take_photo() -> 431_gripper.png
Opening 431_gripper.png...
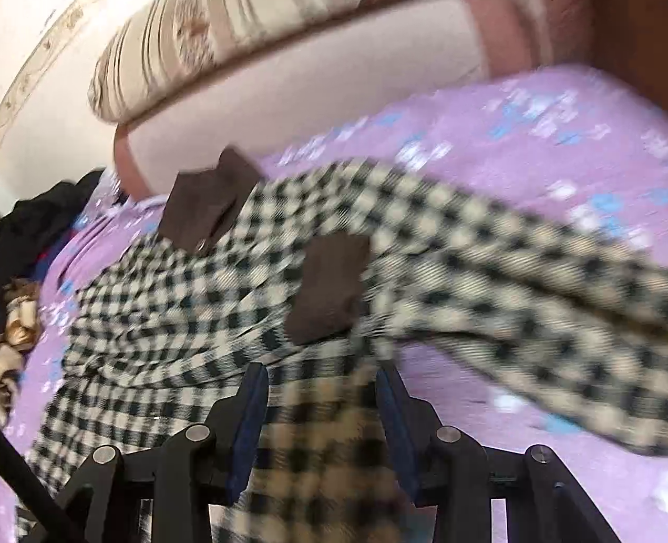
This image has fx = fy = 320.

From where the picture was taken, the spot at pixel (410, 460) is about 6.9 cm away.
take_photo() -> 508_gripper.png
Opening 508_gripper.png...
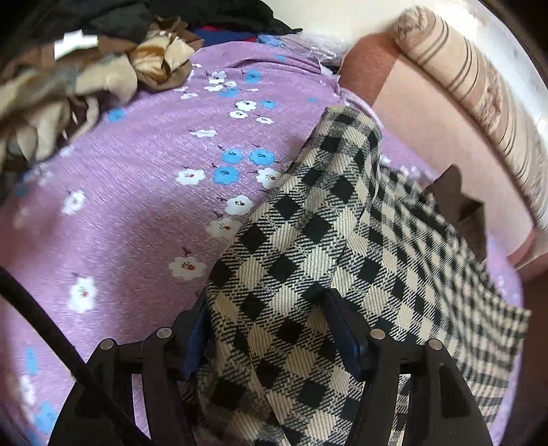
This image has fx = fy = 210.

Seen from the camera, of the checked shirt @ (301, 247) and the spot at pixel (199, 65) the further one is the spot at pixel (199, 65).
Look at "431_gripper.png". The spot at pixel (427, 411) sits 8.5 cm from the camera.
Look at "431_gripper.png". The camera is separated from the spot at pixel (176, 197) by 39.0 cm.
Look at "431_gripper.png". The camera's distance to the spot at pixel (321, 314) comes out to 18.0 cm.
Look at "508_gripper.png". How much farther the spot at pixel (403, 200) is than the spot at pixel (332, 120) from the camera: 5.6 cm.
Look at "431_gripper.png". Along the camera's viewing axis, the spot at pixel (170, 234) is 36.2 cm out.
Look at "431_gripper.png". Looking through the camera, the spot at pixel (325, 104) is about 44.4 cm away.
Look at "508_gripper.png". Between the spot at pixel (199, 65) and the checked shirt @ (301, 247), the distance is 32.6 cm.
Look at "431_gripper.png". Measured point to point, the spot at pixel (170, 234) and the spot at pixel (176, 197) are 6.2 cm apart.
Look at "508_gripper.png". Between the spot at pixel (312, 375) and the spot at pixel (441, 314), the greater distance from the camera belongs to the spot at pixel (441, 314).
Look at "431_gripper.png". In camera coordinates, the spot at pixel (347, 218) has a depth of 25.0 cm.
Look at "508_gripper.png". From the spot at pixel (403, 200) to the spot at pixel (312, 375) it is 18.8 cm.
